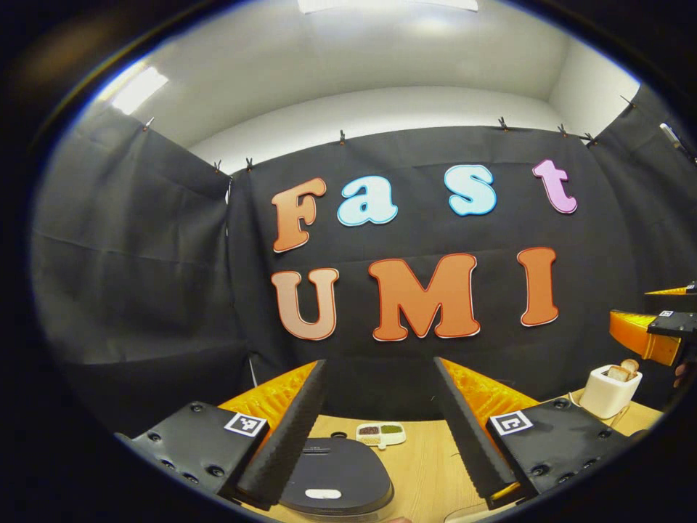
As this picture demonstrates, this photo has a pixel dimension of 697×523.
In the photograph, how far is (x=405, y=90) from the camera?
111.2 cm

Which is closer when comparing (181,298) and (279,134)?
(181,298)

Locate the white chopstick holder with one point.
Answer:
[608, 393]

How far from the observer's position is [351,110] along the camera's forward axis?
1.241 m

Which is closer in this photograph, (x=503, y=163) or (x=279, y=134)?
(x=503, y=163)

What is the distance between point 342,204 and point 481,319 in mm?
688

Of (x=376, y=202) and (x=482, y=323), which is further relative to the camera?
(x=376, y=202)

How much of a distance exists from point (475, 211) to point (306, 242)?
65.0 centimetres

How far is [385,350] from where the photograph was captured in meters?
0.720

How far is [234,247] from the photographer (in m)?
1.042

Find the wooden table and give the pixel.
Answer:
[421, 464]

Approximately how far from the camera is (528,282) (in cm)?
56.3

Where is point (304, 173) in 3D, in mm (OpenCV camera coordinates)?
(-215, -464, 1010)

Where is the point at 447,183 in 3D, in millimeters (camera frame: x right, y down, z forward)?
(353, -327, 746)

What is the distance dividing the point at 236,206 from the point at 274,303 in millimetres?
599

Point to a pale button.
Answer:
[321,495]

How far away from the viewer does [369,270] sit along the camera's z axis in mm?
783

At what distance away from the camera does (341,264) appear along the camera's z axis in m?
0.834

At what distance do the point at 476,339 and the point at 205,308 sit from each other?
3.325ft

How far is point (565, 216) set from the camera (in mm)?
525
